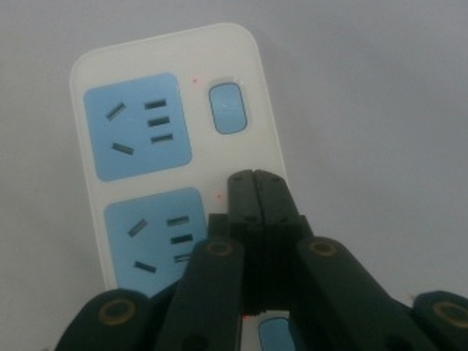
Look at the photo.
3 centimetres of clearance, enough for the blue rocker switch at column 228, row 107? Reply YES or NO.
YES
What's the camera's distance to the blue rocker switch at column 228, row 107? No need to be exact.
about 11 centimetres
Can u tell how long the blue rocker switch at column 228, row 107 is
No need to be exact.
about 2 centimetres
